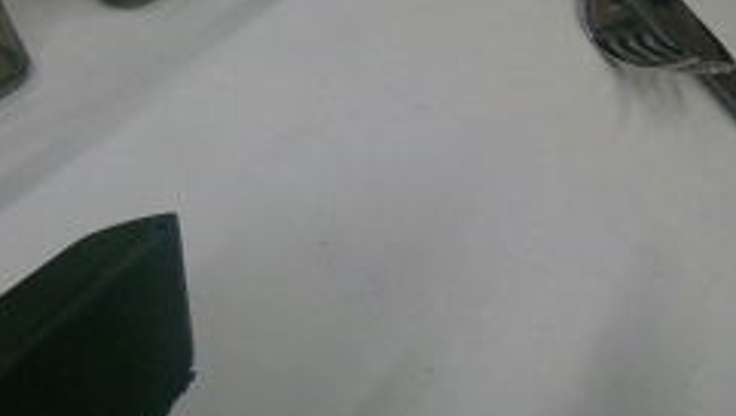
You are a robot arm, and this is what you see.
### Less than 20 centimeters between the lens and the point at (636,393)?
Yep

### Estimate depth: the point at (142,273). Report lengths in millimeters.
Approximately 82 millimeters.

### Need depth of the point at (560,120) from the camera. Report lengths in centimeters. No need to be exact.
About 18 centimeters from the camera.

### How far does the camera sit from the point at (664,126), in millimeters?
It's 182 millimeters away.

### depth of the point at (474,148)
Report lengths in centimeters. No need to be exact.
The camera is 18 centimeters from the point at (474,148).

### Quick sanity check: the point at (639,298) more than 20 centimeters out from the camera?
Nope

